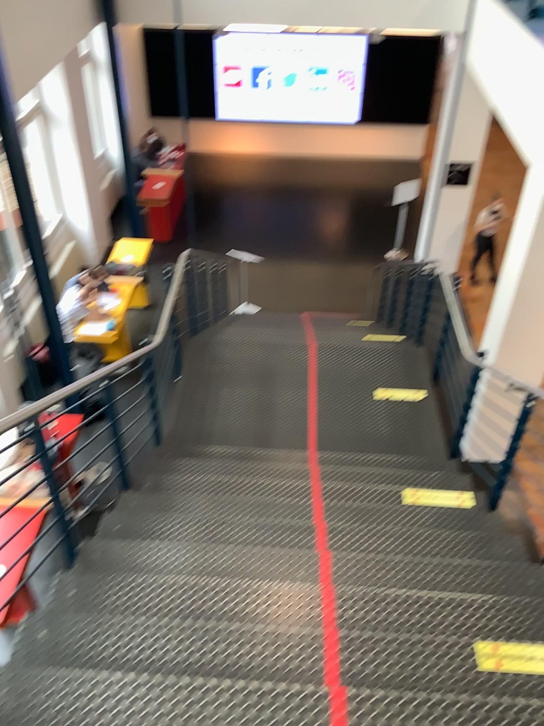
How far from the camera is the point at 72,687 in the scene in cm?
207

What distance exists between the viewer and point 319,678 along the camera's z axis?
2.19 meters

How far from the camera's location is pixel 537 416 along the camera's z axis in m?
3.18

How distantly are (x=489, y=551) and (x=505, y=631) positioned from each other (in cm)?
73

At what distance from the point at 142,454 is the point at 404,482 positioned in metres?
1.80

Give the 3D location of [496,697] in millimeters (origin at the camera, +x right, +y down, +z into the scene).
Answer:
(723, 1079, 2149)

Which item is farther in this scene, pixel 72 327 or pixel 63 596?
pixel 72 327

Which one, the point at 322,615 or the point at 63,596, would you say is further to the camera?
the point at 63,596

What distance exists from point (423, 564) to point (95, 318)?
74.0 inches

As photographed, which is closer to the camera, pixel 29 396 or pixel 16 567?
pixel 16 567

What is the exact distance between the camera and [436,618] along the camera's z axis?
8.61ft

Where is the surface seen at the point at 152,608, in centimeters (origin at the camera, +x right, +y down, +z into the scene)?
(-47, 97, 260)

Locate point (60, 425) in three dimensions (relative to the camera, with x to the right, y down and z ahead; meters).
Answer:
(-0.98, 0.29, 3.07)

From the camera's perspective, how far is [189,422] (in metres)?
4.95

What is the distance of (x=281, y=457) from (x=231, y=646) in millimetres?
2355

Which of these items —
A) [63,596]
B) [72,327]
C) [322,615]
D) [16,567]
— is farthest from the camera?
[72,327]

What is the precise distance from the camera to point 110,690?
6.81 ft

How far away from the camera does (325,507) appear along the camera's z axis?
383cm

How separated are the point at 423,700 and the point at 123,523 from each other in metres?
1.87

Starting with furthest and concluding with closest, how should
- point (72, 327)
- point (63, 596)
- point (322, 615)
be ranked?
point (72, 327), point (63, 596), point (322, 615)

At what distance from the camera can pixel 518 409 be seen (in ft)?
11.1

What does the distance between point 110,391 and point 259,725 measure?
2337 millimetres

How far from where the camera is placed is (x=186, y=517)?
359cm
